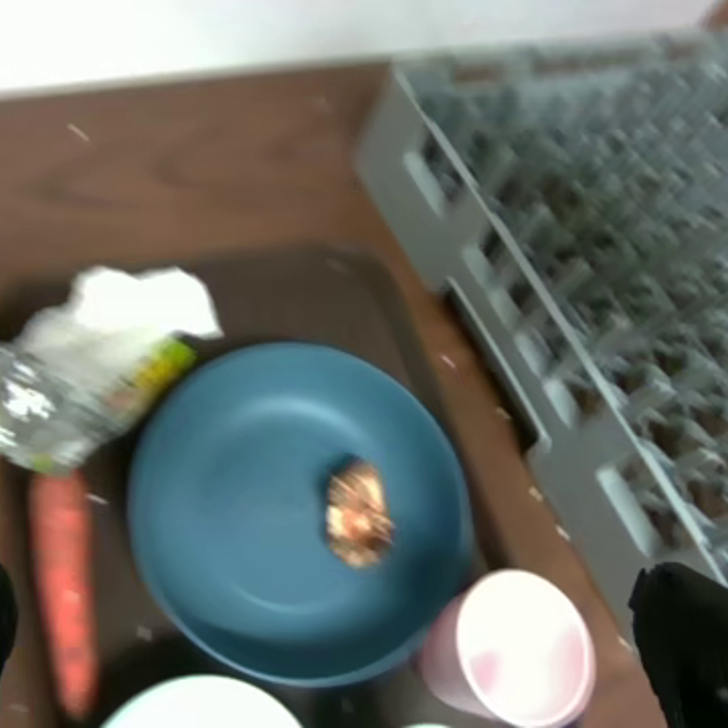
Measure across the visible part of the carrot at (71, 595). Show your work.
Actual size ~ 2.9 cm
Endpoints: (37, 598), (93, 594)
Apparent size = sqrt((93 - 37)**2 + (598 - 594)**2) = 56 px
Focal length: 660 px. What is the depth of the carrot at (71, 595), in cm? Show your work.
Distance from the camera = focal length * actual size / apparent size = 660 * 2.9 / 56 = 34.2 cm
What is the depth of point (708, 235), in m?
0.644
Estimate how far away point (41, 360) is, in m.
0.413
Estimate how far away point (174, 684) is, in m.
0.324
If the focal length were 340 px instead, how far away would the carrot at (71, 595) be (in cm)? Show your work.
Distance from the camera = focal length * actual size / apparent size = 340 * 2.9 / 56 = 17.6 cm
